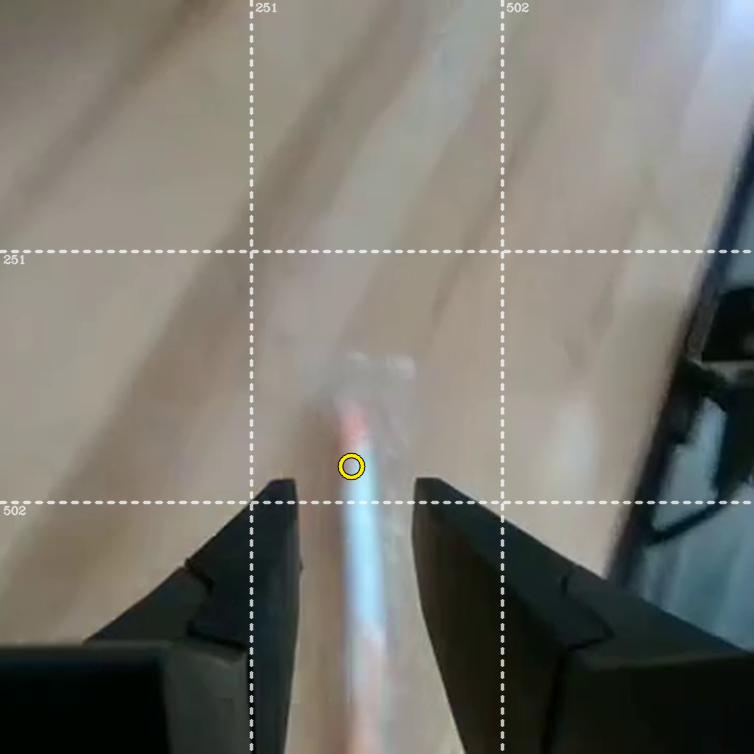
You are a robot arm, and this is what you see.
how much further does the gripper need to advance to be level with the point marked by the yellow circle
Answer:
78 millimeters
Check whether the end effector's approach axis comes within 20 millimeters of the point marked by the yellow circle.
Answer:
no
